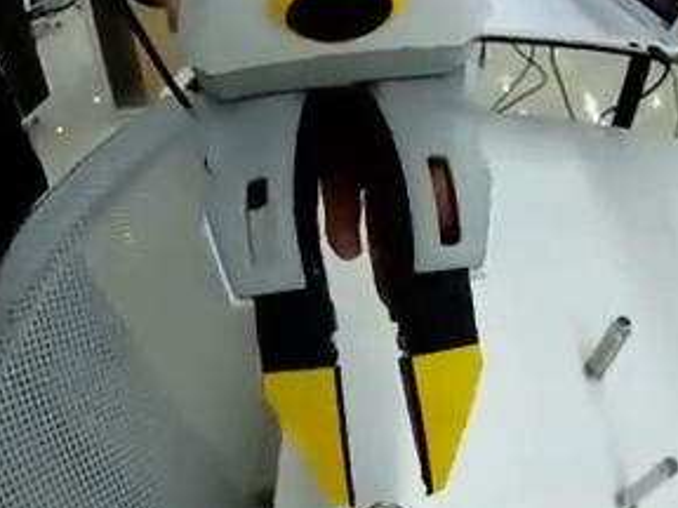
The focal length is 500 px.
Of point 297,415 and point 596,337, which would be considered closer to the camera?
point 297,415

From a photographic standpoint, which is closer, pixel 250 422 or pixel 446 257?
pixel 446 257

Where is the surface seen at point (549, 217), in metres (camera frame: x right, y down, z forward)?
(0.196, -0.039, 0.439)

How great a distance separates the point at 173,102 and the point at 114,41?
2225 millimetres

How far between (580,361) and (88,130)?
97.79 inches

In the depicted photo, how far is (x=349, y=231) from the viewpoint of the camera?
175 millimetres

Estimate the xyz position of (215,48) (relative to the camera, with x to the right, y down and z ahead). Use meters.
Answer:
(-0.030, -0.050, 0.111)

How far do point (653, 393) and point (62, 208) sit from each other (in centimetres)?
39.4

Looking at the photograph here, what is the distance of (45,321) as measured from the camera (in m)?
0.21

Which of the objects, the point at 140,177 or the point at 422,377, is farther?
the point at 140,177

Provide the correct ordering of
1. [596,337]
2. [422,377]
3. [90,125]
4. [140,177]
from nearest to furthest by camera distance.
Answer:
[422,377] < [140,177] < [596,337] < [90,125]

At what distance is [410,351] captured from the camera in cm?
13.7

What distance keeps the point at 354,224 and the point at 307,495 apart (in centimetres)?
17.5

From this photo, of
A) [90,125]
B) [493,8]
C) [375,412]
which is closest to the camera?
[375,412]

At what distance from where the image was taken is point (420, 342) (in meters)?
0.14

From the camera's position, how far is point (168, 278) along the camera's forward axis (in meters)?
0.29

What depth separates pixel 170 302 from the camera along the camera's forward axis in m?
0.29

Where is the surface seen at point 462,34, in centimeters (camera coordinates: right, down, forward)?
(2.9, -5.6, 11.3)

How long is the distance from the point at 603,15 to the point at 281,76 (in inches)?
21.39

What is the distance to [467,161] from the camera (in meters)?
0.14

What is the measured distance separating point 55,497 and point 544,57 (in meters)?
3.12

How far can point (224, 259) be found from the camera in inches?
5.54

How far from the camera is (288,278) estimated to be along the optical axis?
139 mm
